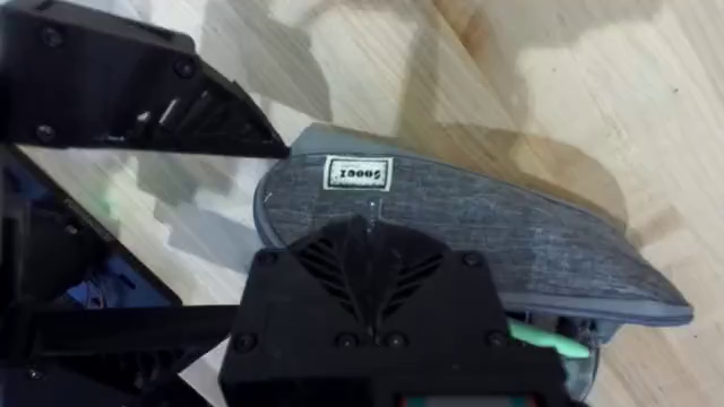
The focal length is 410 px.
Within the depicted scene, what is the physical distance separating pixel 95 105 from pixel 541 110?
0.217 m

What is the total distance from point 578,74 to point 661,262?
137mm

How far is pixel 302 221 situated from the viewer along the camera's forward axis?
217 mm

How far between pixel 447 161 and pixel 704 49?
14.3 centimetres

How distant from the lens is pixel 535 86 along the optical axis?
234 millimetres

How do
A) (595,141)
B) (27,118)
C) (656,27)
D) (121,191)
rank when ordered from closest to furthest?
(27,118), (656,27), (595,141), (121,191)

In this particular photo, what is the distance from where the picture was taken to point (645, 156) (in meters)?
0.240

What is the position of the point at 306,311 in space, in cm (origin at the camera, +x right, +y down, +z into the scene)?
(-1.8, 3.4, 12.3)

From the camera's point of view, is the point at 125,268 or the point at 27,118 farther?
the point at 125,268

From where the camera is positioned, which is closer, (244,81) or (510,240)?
(510,240)

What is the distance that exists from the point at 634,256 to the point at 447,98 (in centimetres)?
12.6

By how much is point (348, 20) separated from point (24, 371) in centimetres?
22.3

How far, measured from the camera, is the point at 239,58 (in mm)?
252

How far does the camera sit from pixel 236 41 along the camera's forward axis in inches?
9.77

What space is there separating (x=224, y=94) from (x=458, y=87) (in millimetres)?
139

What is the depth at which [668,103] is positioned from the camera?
0.227m

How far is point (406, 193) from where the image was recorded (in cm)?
21.2

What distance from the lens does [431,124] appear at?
0.251 meters

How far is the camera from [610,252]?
0.185 metres

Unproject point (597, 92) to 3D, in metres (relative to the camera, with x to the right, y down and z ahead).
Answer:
(0.129, -0.059, 0.230)

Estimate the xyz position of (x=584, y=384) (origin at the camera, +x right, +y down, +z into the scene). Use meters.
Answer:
(0.126, 0.109, 0.240)

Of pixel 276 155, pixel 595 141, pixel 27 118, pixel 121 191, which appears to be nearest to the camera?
pixel 27 118

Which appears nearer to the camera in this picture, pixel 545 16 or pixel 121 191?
pixel 545 16
